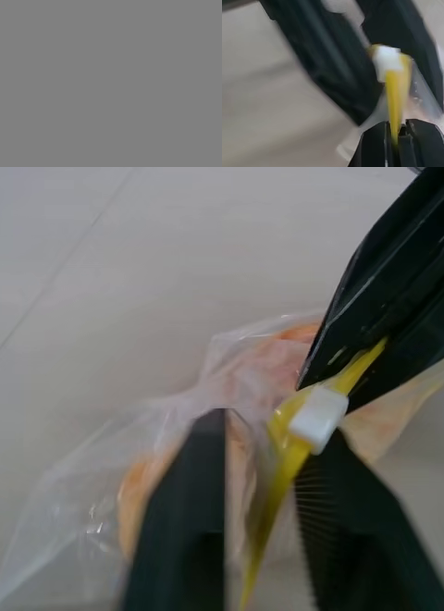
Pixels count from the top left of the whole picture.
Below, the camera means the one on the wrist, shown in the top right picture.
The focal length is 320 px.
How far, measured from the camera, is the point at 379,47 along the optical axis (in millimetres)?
120

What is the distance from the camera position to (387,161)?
70 millimetres

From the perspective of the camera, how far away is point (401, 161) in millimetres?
71

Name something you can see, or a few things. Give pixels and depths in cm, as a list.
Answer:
- yellow seal strip (393,94): 10.3 cm

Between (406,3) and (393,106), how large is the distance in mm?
60

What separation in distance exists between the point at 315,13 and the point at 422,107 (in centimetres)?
5.8

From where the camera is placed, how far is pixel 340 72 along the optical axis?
4.42 inches

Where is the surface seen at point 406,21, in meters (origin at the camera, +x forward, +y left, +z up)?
(0.137, -0.032, 0.027)

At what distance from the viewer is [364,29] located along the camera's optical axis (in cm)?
15.7

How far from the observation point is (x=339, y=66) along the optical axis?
113 mm

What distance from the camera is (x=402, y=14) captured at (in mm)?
138

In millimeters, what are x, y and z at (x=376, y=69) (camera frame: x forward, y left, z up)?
(115, -16, 5)

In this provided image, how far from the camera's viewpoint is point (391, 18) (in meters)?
0.143
